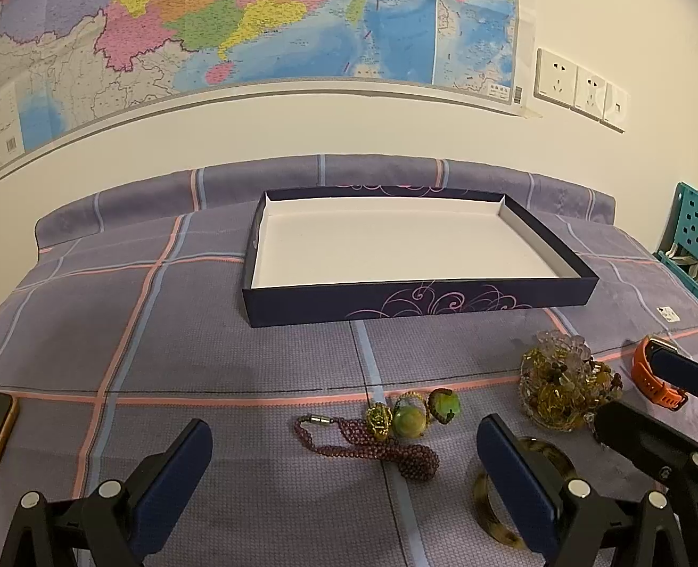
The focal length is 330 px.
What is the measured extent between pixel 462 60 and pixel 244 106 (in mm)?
306

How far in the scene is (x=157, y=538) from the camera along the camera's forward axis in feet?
0.169

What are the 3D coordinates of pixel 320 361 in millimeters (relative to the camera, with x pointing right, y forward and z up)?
(-17, 192, -47)

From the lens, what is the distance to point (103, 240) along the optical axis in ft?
1.063

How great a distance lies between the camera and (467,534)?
0.107m

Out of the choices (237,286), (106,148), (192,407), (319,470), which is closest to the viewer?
(319,470)

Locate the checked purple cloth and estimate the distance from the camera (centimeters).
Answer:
(245,493), 12.1 centimeters

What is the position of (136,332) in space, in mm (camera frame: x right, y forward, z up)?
(-158, 203, -31)

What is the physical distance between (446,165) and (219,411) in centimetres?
42.8

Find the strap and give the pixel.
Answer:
(652,383)

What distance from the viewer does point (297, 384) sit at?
0.580ft

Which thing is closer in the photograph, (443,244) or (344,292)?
(344,292)

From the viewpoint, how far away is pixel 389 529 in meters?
0.111

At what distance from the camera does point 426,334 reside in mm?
215

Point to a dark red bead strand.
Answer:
(372, 446)

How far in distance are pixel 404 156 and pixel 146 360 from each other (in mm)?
406

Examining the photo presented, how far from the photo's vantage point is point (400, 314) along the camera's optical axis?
225 mm

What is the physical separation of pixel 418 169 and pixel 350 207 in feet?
0.469

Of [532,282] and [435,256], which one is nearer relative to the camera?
[532,282]

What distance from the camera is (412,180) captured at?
1.448 feet
